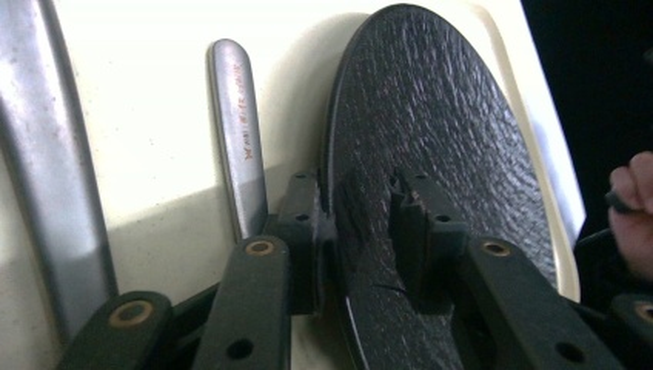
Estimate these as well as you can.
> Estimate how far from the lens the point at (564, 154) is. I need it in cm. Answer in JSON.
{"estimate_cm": 43.4}
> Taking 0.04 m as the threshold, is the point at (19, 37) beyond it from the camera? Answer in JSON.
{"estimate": true}
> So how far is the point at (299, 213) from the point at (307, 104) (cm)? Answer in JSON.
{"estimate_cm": 5.8}
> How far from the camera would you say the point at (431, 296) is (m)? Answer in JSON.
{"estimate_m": 0.076}
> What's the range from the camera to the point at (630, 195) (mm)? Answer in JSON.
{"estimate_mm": 300}
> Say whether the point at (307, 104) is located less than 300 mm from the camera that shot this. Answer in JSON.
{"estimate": true}
